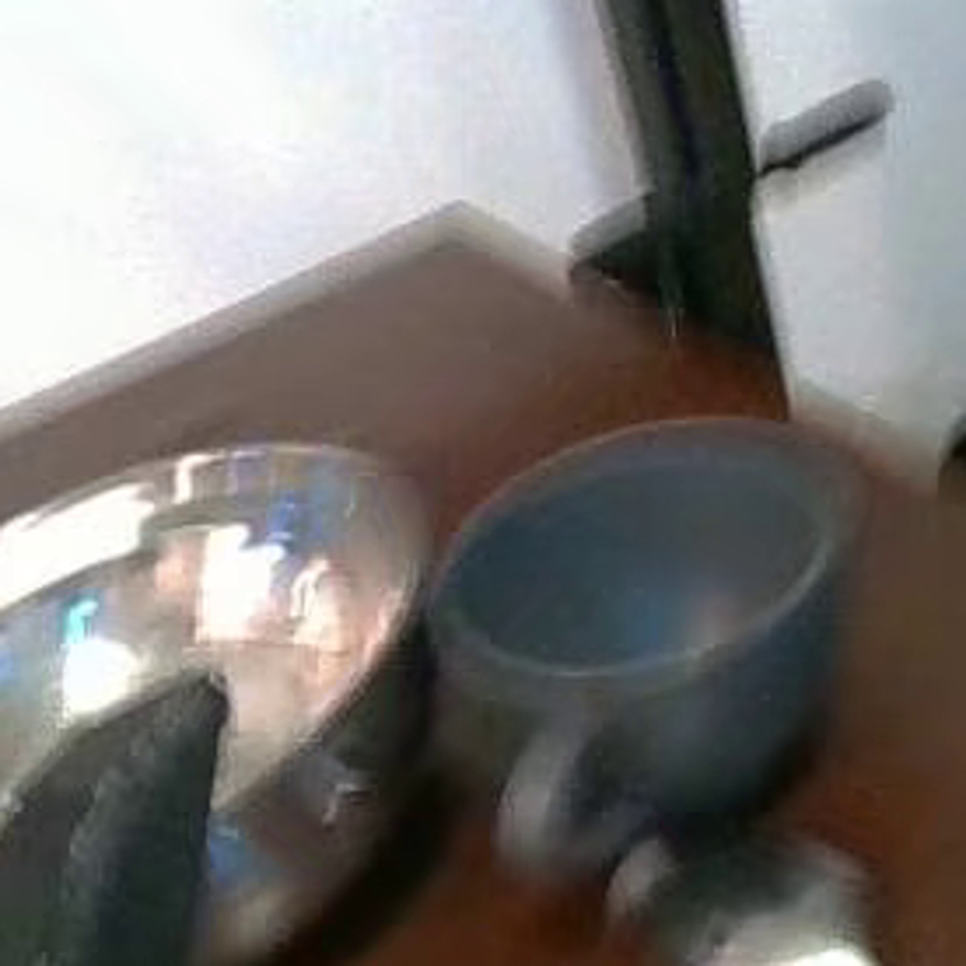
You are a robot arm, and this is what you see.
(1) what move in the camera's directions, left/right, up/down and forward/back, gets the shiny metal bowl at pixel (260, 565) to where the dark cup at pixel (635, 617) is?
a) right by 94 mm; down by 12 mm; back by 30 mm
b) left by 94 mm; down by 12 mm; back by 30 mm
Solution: a)
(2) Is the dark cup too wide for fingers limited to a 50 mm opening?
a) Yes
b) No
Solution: a)
